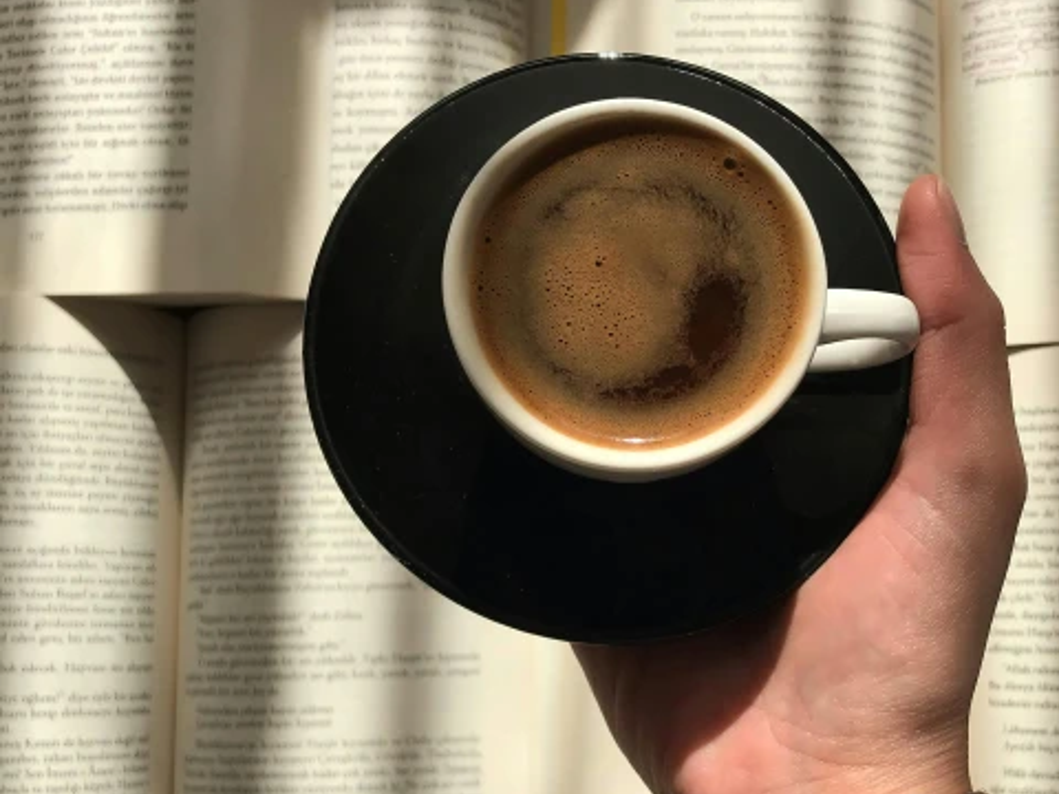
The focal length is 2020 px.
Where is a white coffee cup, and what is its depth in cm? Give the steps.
Position in the image: (815, 351)
Opposite edges: (444, 254), (903, 356)
Span in the image = sqrt((903 - 444)^2 + (356 - 254)^2) = 470 px
True span ≈ 8.8 cm
Depth = focal length * true span / span in the image = 2020 * 8.8 / 470 = 37.8 cm
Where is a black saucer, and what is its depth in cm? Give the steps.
Position in the image: (526, 499)
Opposite edges: (327, 243), (835, 548)
Span in the image = sqrt((835 - 327)^2 + (548 - 243)^2) = 593 px
True span ≈ 11.6 cm
Depth = focal length * true span / span in the image = 2020 * 11.6 / 593 = 39.5 cm
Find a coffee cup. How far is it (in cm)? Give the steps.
Position in the image: (605, 312)
Opposite edges: (446, 245), (914, 342)
Span in the image = sqrt((914 - 446)^2 + (342 - 245)^2) = 478 px
True span ≈ 9.1 cm
Depth = focal length * true span / span in the image = 2020 * 9.1 / 478 = 38.5 cm
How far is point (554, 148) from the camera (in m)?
0.38
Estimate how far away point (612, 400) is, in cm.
38.9
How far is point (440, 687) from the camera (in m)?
0.55
